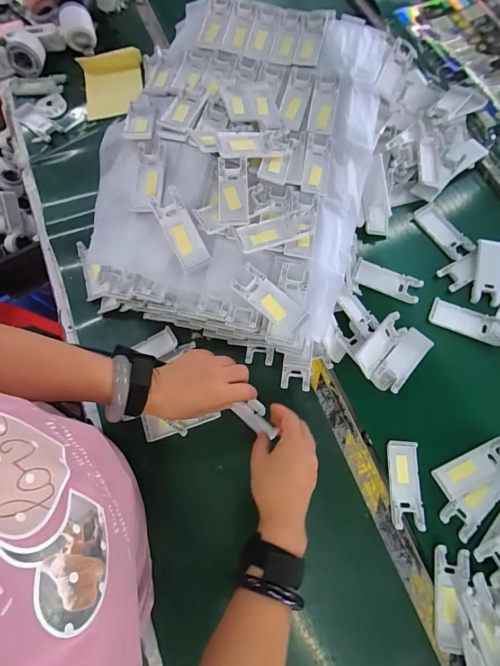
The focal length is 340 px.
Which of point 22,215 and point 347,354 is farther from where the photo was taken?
point 22,215

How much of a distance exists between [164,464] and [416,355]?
390 millimetres

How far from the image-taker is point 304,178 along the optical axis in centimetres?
50.0

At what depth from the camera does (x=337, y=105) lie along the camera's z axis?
0.53 meters

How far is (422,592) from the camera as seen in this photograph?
0.42m

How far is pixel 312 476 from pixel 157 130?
492mm

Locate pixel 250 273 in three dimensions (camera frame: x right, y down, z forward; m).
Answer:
(0.001, -0.075, 0.443)

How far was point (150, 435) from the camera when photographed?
1.561ft

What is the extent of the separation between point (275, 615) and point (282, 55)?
0.74 metres

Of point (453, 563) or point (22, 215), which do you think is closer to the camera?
point (453, 563)

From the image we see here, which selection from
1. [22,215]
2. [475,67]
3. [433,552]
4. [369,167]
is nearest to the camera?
[433,552]

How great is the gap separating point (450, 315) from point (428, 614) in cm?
39.3

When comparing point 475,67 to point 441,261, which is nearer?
point 441,261

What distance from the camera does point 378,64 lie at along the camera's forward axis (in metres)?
0.56

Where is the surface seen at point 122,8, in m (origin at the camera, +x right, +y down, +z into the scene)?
(-0.281, -0.711, 0.766)

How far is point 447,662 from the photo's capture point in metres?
0.39

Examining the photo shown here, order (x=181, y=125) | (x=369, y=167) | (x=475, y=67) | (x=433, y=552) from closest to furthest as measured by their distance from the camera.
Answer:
1. (x=433, y=552)
2. (x=181, y=125)
3. (x=369, y=167)
4. (x=475, y=67)

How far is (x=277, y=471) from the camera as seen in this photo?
357mm

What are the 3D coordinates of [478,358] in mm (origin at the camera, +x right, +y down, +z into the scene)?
(333, 37, 502)

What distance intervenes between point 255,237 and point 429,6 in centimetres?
73.0

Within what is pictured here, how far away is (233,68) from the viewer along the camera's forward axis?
1.828 feet

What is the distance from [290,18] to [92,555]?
0.77 m

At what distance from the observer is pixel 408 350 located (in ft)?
1.66
